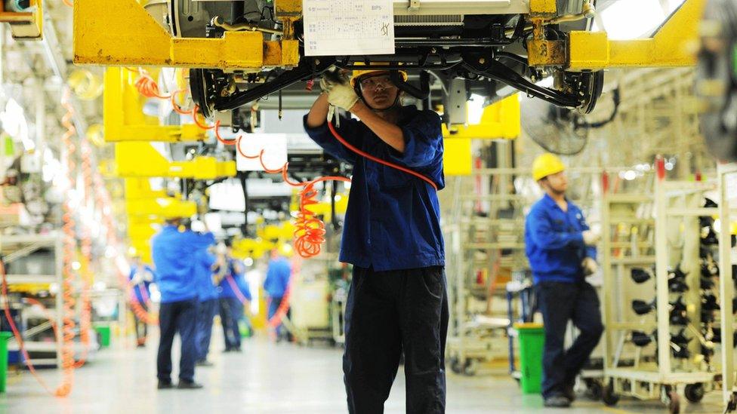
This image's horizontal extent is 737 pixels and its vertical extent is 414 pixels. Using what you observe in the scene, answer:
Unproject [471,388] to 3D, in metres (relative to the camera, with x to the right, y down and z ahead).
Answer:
(0.83, 1.46, 7.75)

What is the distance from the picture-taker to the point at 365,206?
361cm

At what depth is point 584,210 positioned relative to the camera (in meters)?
9.83

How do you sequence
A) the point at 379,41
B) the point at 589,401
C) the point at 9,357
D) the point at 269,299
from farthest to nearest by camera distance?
the point at 269,299 > the point at 9,357 > the point at 589,401 > the point at 379,41

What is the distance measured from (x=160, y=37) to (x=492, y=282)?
23.7 feet

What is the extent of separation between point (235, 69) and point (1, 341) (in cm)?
605

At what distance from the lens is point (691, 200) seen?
6316mm

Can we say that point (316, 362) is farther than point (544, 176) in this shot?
Yes

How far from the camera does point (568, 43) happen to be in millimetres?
3213

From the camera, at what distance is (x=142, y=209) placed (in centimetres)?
923

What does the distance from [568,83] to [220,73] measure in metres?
1.32

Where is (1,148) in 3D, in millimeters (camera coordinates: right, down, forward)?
(-4185, -672, 11000)

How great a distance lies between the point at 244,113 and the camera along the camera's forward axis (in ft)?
19.0

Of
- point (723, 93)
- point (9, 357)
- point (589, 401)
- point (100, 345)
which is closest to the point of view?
point (723, 93)

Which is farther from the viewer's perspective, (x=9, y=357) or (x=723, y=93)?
(x=9, y=357)

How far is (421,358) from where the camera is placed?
3484 mm

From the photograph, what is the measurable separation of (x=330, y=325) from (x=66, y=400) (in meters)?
8.78

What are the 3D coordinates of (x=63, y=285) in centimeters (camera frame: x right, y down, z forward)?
(-346, 89, 1091)

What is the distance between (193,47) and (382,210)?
3.03 ft

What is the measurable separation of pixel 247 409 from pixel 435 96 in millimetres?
2620

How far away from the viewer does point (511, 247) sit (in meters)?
9.34

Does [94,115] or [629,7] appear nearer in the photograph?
[629,7]

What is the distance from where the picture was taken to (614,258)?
7031 mm
